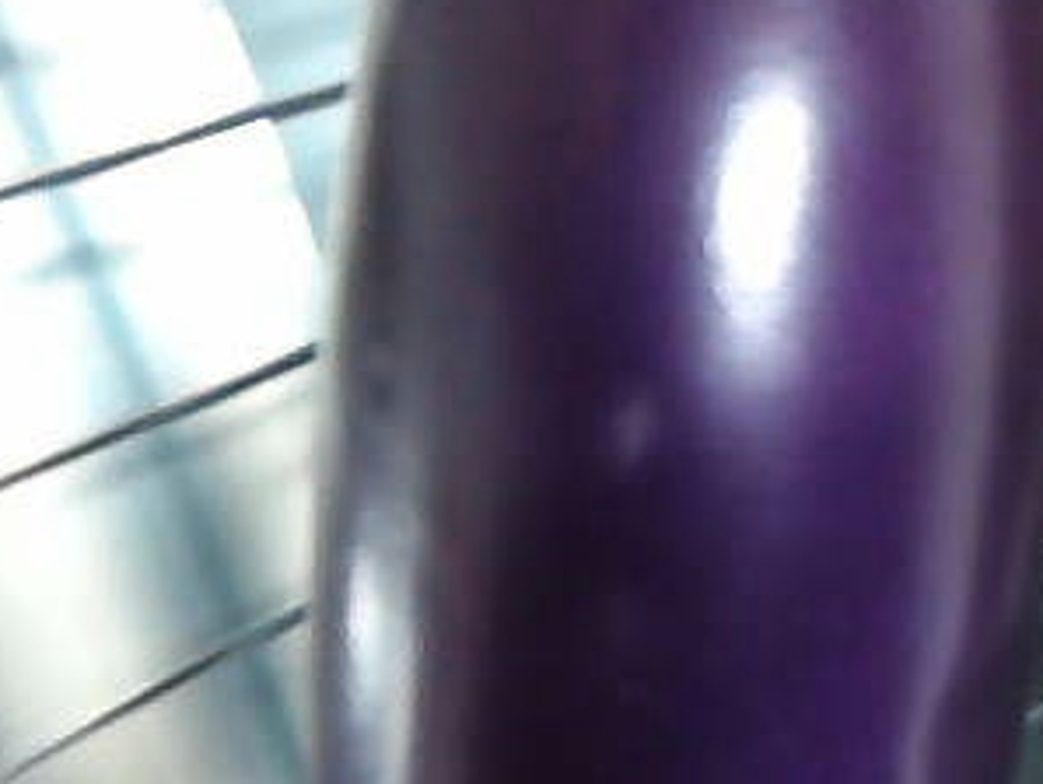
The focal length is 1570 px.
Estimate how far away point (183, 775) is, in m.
0.234
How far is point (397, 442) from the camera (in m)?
0.077
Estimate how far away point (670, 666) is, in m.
0.075
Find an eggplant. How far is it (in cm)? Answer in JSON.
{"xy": [712, 190], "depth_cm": 6.9}
